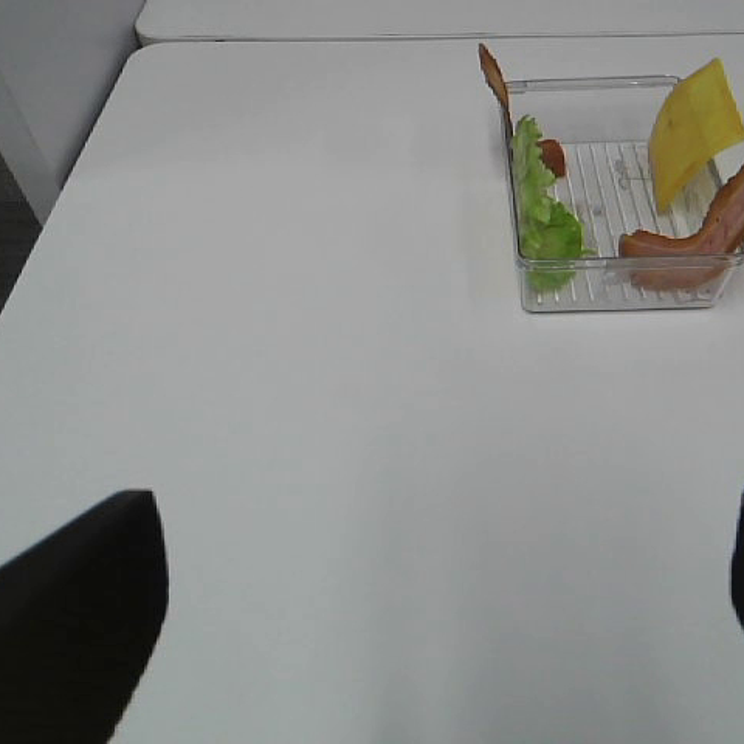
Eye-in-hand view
[request] Could you tell me how far to the left or right the lettuce at (549, 228) is from the fingers?
[reply] Right by 69 millimetres.
